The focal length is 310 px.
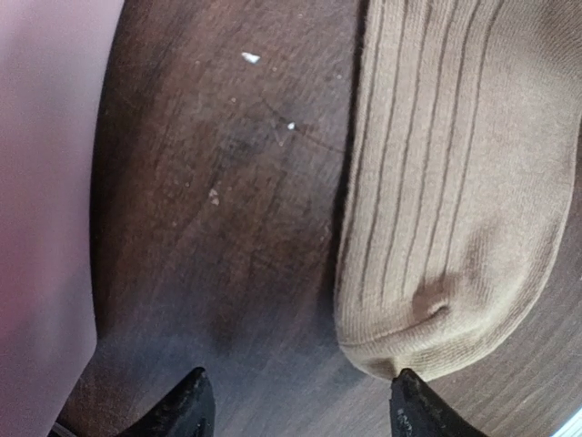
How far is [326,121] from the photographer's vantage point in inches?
3.04

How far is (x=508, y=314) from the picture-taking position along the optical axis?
0.09 m

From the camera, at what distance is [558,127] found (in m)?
0.07

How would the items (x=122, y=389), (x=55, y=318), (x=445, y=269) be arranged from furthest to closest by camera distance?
1. (x=122, y=389)
2. (x=445, y=269)
3. (x=55, y=318)

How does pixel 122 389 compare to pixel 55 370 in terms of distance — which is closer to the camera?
pixel 55 370

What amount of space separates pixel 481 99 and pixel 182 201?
9.3cm

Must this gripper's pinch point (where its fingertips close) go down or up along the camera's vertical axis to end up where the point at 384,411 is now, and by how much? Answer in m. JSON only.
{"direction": "down", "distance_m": 0.027}

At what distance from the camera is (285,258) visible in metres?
0.09

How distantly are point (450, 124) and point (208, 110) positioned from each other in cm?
6.7

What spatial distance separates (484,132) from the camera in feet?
0.25

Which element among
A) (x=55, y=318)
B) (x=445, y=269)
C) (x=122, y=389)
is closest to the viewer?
(x=55, y=318)

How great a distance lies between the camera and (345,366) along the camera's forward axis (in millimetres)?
105

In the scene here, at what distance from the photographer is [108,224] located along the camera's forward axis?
8.6cm

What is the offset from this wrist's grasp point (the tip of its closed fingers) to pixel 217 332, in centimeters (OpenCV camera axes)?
(-2.9, -1.7, 0.6)

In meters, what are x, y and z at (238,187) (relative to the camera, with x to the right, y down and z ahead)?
(-0.017, -0.011, 0.083)

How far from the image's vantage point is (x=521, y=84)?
0.235 ft

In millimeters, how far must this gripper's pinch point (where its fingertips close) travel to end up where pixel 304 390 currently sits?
19

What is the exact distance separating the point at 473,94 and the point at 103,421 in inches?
8.69

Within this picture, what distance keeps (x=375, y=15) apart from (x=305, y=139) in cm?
3.9

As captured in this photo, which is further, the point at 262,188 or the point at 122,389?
the point at 122,389

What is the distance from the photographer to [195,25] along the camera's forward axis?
0.07m

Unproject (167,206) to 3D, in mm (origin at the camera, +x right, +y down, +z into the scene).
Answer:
(-38, -6, 84)

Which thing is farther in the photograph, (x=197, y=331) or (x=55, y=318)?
(x=197, y=331)

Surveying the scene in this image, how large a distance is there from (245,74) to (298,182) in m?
0.03

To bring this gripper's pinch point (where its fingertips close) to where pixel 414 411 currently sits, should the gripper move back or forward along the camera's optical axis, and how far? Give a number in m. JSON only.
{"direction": "back", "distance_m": 0.021}

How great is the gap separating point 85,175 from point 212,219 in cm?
4.0

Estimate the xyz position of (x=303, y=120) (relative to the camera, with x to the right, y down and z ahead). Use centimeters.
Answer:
(0.1, -2.8, 7.7)
